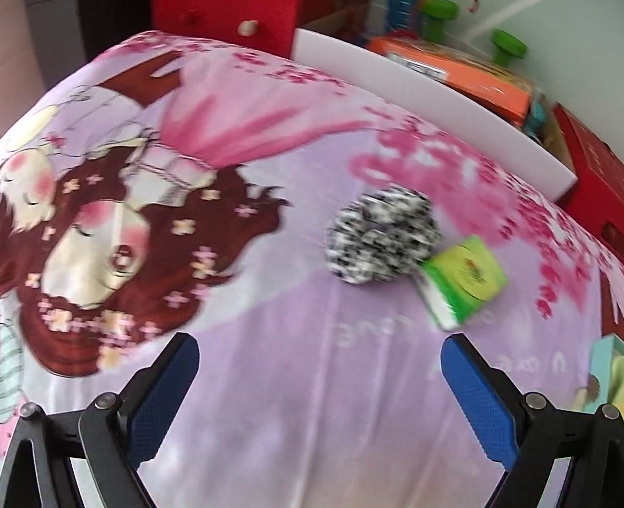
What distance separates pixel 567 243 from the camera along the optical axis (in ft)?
0.868

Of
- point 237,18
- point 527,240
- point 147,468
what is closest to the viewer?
point 147,468

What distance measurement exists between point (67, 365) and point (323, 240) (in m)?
0.188

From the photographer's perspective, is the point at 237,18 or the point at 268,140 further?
the point at 237,18

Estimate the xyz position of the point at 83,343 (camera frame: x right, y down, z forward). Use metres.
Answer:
(-0.138, 0.054, 0.143)

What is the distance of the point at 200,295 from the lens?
172 millimetres

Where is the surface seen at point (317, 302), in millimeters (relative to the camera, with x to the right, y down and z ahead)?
(3, 29, 184)

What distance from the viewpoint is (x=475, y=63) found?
33.8cm

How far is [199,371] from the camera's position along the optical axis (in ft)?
0.495

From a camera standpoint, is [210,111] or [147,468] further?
[210,111]

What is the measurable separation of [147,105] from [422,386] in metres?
0.324

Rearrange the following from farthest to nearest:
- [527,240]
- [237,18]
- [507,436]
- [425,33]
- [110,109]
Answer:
1. [425,33]
2. [237,18]
3. [527,240]
4. [110,109]
5. [507,436]

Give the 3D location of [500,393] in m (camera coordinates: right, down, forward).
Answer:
(0.053, 0.040, 0.069)

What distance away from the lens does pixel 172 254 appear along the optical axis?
0.181 m

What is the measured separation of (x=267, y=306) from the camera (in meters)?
0.177

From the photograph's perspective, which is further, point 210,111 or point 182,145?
point 210,111

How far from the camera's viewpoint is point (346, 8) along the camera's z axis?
0.407 metres

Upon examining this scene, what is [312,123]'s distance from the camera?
0.874 ft

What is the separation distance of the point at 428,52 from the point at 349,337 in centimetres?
38.1

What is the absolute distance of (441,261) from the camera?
19.4 centimetres

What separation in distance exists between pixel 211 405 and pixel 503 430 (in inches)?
5.42

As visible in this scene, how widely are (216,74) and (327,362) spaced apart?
0.303 meters

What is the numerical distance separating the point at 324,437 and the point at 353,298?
86mm
